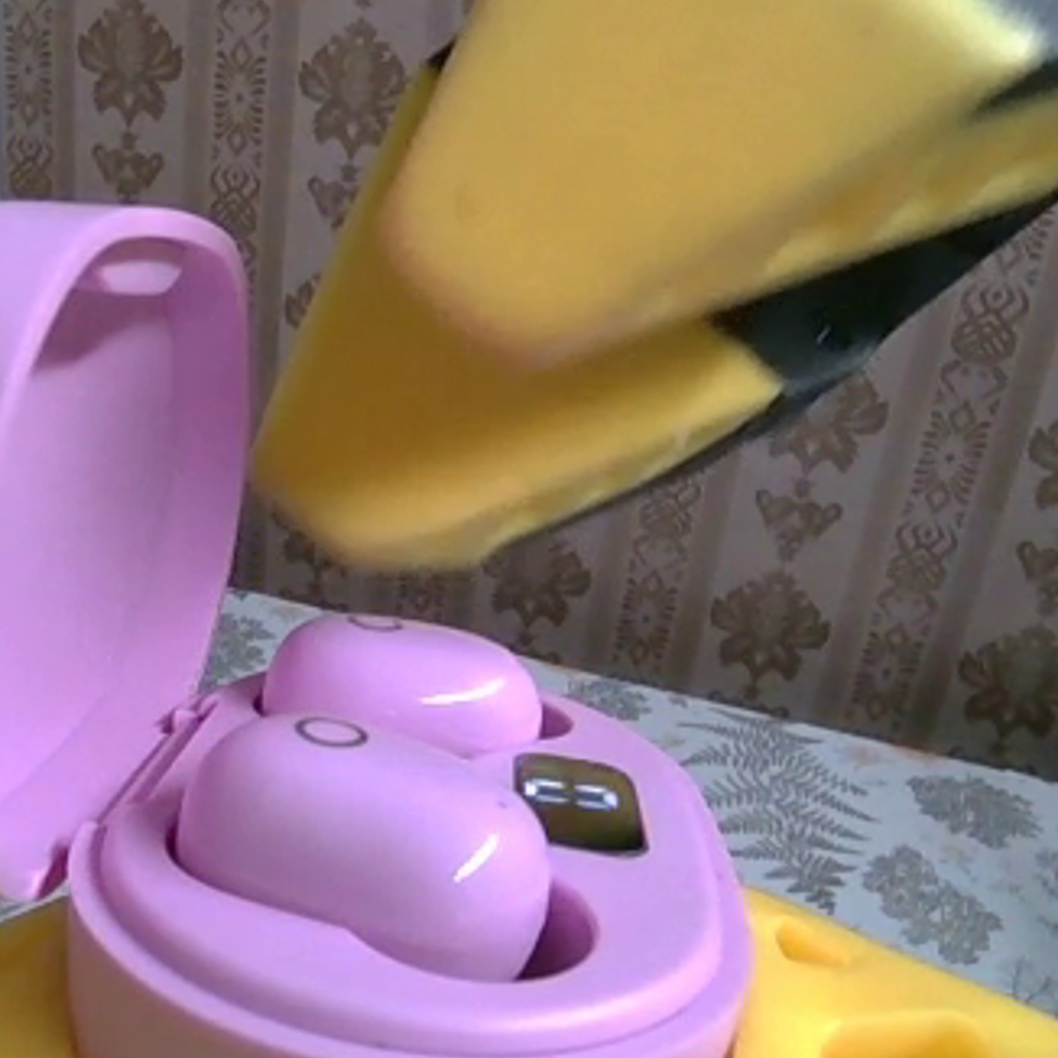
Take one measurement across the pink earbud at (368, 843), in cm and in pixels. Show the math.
Physical size ~ 1.1 cm
Edges: (337, 924), (409, 740)
Size in pixels = sqrt((409 - 337)**2 + (924 - 740)**2) = 198 px
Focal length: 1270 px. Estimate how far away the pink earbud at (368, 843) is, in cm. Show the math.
Depth = focal length * physical size / size in pixels = 1270 * 1.1 / 198 = 7.1 cm
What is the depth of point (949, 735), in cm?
73.2
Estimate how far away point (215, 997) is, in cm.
6.3
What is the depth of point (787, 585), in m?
0.730
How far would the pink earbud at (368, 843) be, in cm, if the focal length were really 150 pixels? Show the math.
Depth = focal length * physical size / size in pixels = 150 * 1.1 / 198 = 0.8 cm
